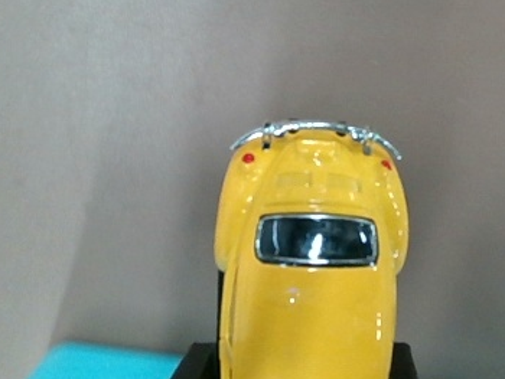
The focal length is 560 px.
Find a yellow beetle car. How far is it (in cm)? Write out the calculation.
Pixel: (310, 242)
Edges: (220, 309), (394, 315)
Apparent size = sqrt((394 - 220)**2 + (315 - 309)**2) = 174 px
Actual size ~ 4.4 cm
Distance from the camera = focal length * actual size / apparent size = 560 * 4.4 / 174 = 14.2 cm
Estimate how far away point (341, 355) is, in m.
0.13
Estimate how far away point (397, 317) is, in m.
0.31
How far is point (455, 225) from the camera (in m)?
0.31
